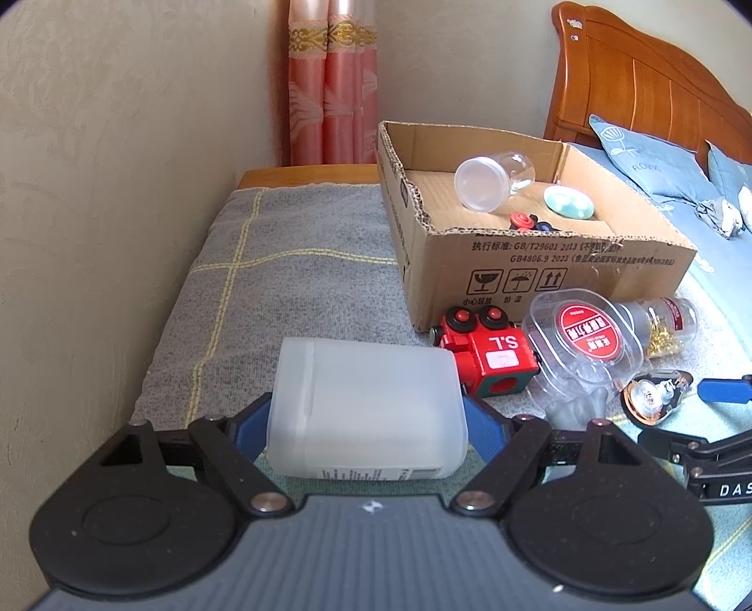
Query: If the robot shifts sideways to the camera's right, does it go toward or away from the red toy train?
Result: toward
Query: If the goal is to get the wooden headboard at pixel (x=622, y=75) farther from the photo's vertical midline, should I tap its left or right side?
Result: left
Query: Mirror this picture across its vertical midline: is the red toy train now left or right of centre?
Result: left
